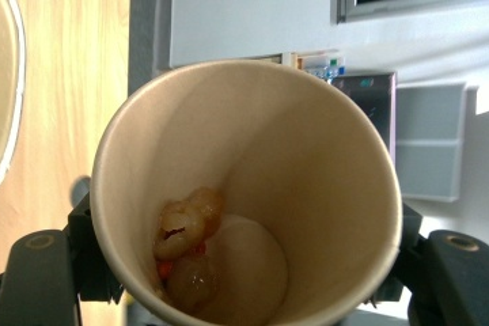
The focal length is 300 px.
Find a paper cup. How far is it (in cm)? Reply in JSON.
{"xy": [239, 127], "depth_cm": 11.0}
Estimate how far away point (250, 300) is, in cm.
11.4
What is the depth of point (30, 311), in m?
0.049
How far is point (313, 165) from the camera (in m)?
0.097
